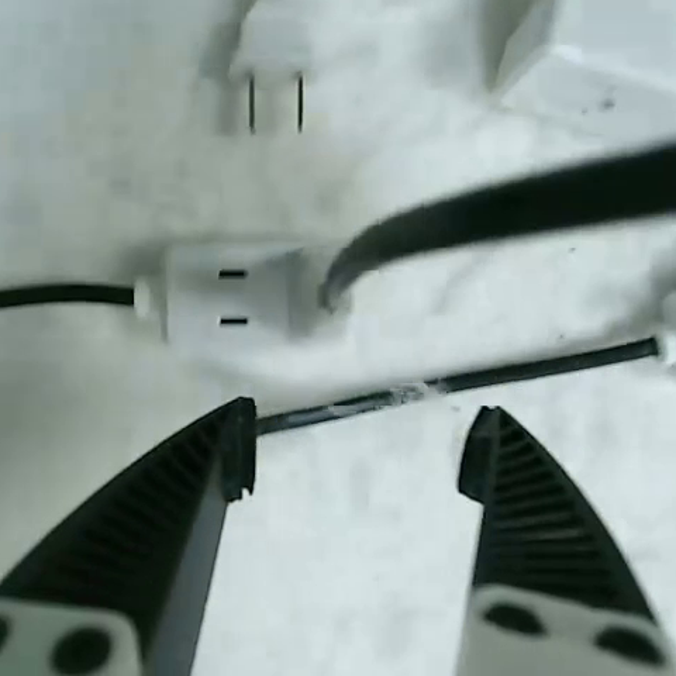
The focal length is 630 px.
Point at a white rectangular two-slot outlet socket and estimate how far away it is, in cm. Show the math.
Location: (234, 295)
Opposite edges: (166, 297), (300, 297)
Span in pixels = 300 - 166 = 134 px
Actual span ≈ 3.4 cm
Depth = focal length × actual span / span in pixels = 630 × 3.4 / 134 = 16.0 cm
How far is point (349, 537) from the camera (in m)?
0.18
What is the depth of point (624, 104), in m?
0.16
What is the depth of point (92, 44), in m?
0.17
